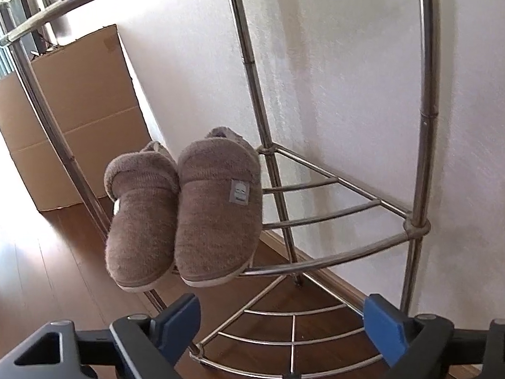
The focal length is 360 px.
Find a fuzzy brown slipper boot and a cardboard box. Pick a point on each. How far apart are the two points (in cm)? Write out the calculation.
Fuzzy brown slipper boot: at (219, 169), depth ≈ 45.8 cm
Cardboard box: at (84, 79), depth ≈ 114.8 cm
Offset across the image ≈ 84.9 cm
Depth offset = 114.8 - 45.8 = 69.0 cm
Distance = √(offset across the image² + depth offset²) = √(84.9² + 69.0²) = 109.4 cm
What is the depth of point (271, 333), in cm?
88.0
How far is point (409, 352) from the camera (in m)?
0.074
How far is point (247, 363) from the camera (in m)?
0.832
